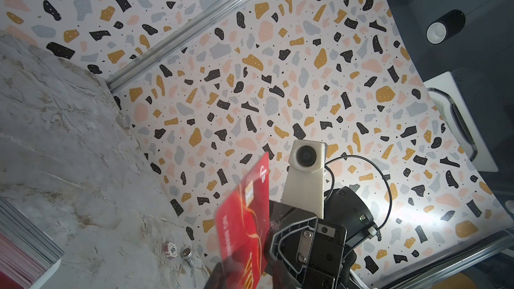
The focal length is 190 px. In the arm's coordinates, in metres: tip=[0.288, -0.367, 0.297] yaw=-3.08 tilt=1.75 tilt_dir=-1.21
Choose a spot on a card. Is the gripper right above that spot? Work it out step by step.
Card: pixel (246, 228)
Where the gripper would land: (241, 276)
Error right in the picture ≈ -0.017 m (as if seen from straight overhead; perspective puts the point's pixel right of the landing spot)
Error up in the picture ≈ 0.005 m
Picture right, in the arm's axes = (cos(yaw), sin(yaw)) = (cos(-3.08), sin(-3.08)) = (-0.998, -0.062)
Picture up, in the arm's axes = (-sin(yaw), cos(yaw)) = (0.062, -0.998)
Move = error right × picture right + error up × picture up = -0.017 × (-0.998, -0.062) + 0.005 × (0.062, -0.998) = (0.017, -0.004) m
Goal = tip + move = (0.288, -0.367) + (0.017, -0.004) = (0.305, -0.371) m
Distance to move = √(0.017² + (-0.004)²) = 0.017 m
Lined up (within 0.02 m)? 0.017 < 0.02, so yes
